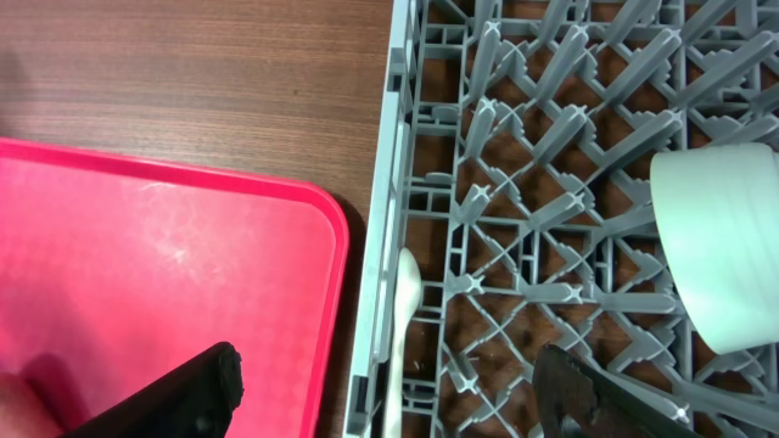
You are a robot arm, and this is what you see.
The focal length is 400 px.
Only counting the approach direction, the white spoon at (405, 298) is forward of the fingertip plane by 143 millimetres.
Measured against the claw, the white spoon at (405, 298) lies right.
